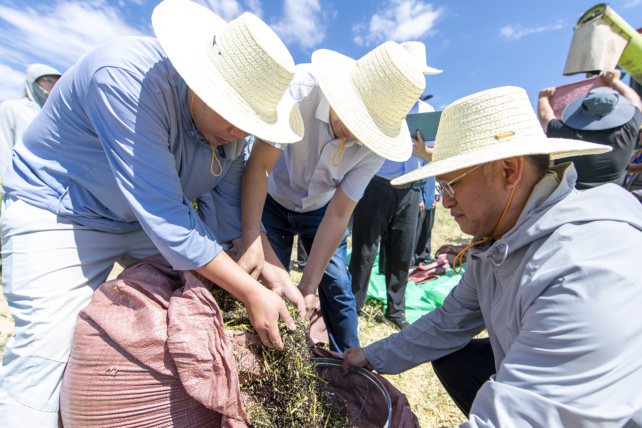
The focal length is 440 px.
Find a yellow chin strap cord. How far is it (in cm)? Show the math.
Position in the image: (484, 239)
Edge pixels: (453, 271), (514, 188)
Size in pixels = sqrt((514 - 453)^2 + (271 - 188)^2) = 103 px
Physical size ≈ 19.3 cm
Depth = focal length * physical size / size in pixels = 440 * 19.3 / 103 = 82.4 cm
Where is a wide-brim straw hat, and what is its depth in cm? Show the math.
Position in the image: (493, 134)
Edge pixels: (391, 180), (612, 148)
Size in pixels = sqrt((612 - 391)^2 + (180 - 148)^2) = 223 px
Physical size ≈ 36.4 cm
Depth = focal length * physical size / size in pixels = 440 * 36.4 / 223 = 71.8 cm
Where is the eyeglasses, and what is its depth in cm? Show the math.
Position in the image: (449, 185)
Edge pixels: (439, 193), (483, 164)
Size in pixels = sqrt((483 - 439)^2 + (193 - 164)^2) = 53 px
Physical size ≈ 9.3 cm
Depth = focal length * physical size / size in pixels = 440 * 9.3 / 53 = 77.2 cm
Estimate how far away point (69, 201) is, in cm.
82.2
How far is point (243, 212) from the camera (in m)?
0.962
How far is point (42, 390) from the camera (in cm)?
79.1
